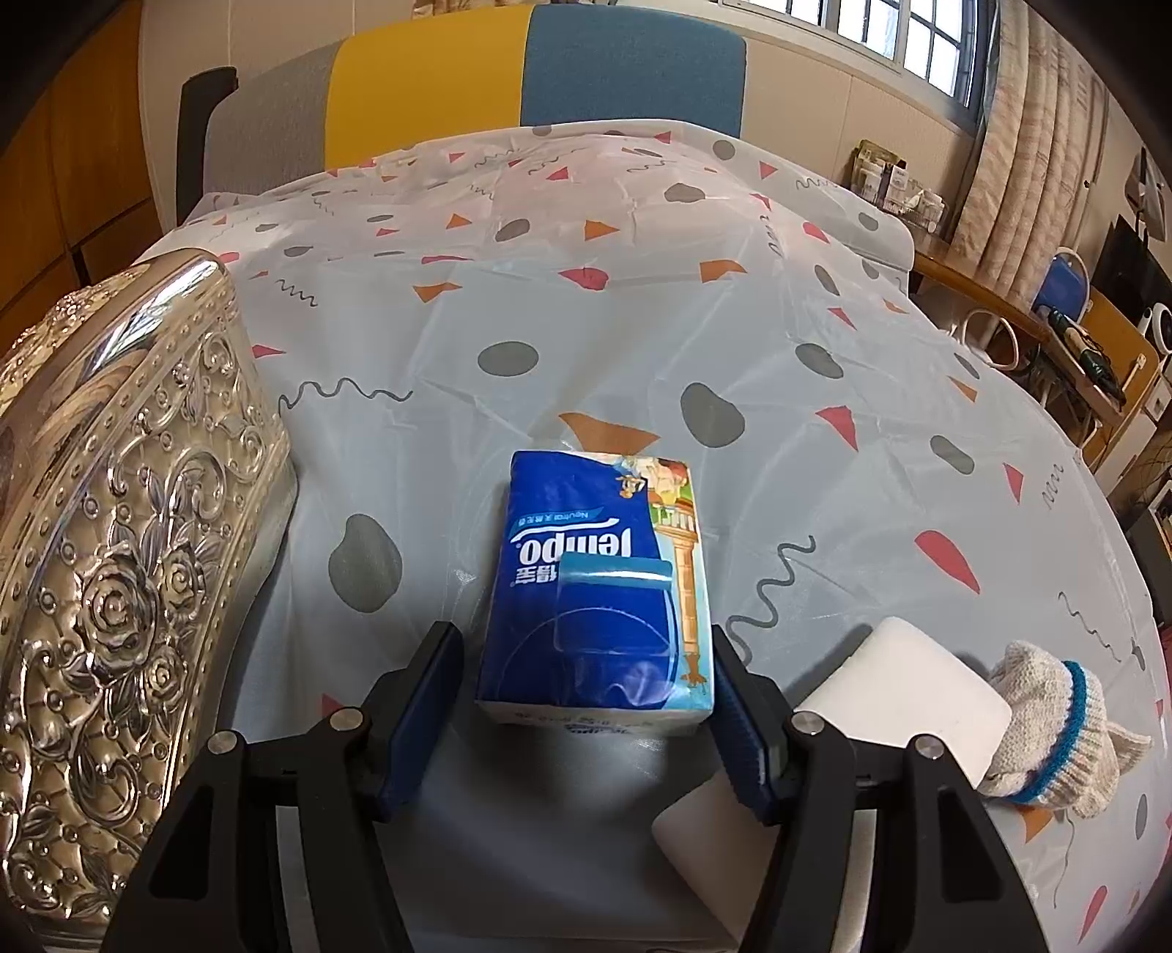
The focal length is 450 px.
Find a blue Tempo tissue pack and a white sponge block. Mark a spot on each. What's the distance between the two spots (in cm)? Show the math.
Blue Tempo tissue pack: at (600, 630), depth ~ 9.5 cm
White sponge block: at (901, 686), depth ~ 9.5 cm
Offset across the image ~ 9.0 cm
Depth offset = 9.5 - 9.5 = 0.0 cm
Total distance = sqrt(offset across the image**2 + depth offset**2) = sqrt(9.0**2 + 0.0**2) = 9.0 cm
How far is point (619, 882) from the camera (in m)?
0.080
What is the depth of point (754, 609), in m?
0.127
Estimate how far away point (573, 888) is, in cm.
7.9
